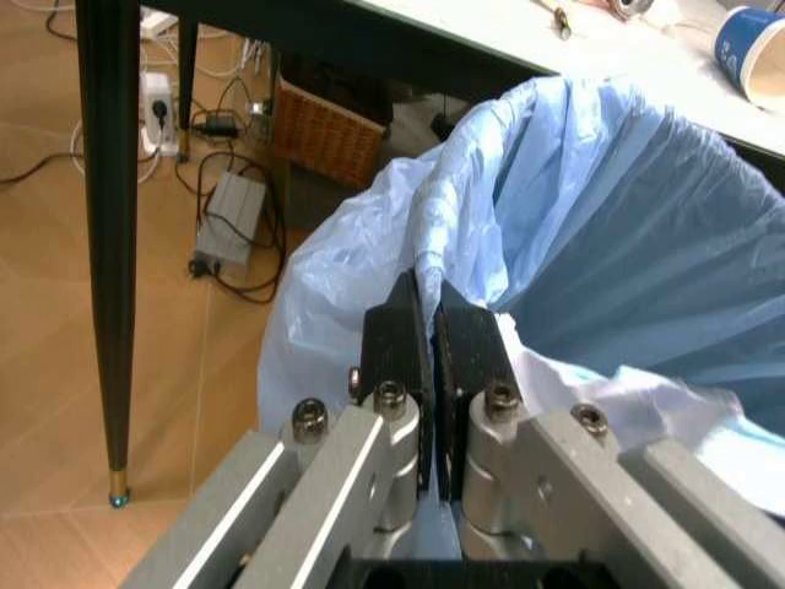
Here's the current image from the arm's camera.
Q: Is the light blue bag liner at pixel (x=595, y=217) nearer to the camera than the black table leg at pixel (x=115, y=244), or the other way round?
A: The light blue bag liner is the nearer one.
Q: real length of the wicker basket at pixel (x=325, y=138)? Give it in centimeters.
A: About 29.3 cm, I think.
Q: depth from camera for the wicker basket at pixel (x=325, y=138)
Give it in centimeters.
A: Close to 110.7 cm.
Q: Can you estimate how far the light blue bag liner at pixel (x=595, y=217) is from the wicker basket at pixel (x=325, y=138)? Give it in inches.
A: Around 38.4 in, point to point.
